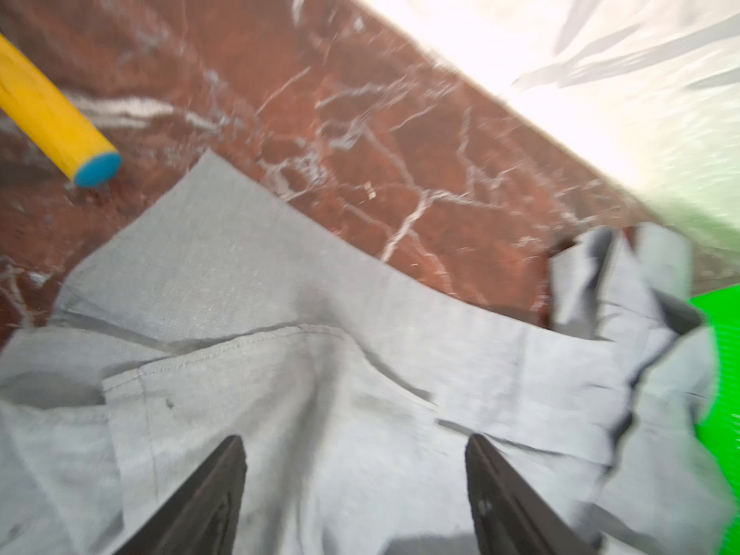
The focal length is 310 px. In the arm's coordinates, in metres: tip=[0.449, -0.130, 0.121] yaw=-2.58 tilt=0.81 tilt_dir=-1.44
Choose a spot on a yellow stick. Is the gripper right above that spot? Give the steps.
Yellow stick: at (10, 77)
Where the gripper would land: (283, 410)
Gap right in the picture ≈ -0.137 m
Gap up in the picture ≈ 0.144 m
Picture right, in the arm's axes = (cos(yaw), sin(yaw)) = (cos(-2.58), sin(-2.58)) = (-0.846, -0.533)
Picture up, in the arm's axes = (-sin(yaw), cos(yaw)) = (0.533, -0.846)
Move = gap right * picture right + gap up * picture up = -0.137 * (-0.846, -0.533) + 0.144 * (0.533, -0.846) = (0.193, -0.049) m
New position = tip + move = (0.449, -0.130) + (0.193, -0.049) = (0.642, -0.179) m
Distance to move = sqrt(0.193^2 + (-0.049)^2) = 0.199 m
Lined up (within 0.02 m)? 0.199 >= 0.02, so no
